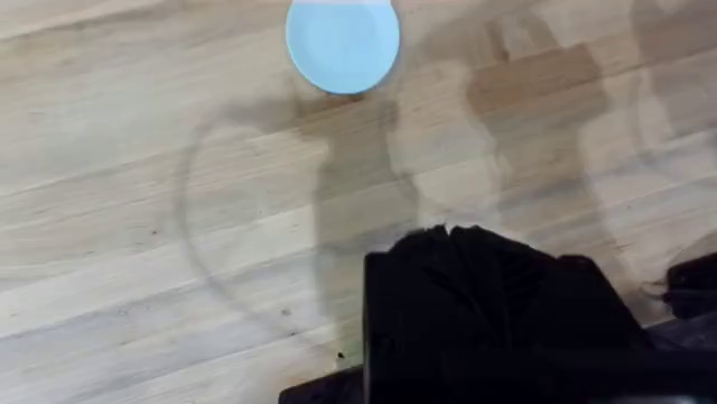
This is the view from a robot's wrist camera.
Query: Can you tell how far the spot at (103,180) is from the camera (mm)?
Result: 412 mm
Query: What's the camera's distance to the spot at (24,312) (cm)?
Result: 42.1 cm
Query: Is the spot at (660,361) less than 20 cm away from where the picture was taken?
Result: yes
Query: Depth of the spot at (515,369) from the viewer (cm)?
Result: 10.5 cm
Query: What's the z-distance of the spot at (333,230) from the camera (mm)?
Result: 448 mm
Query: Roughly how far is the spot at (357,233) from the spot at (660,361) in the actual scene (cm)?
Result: 35.4 cm
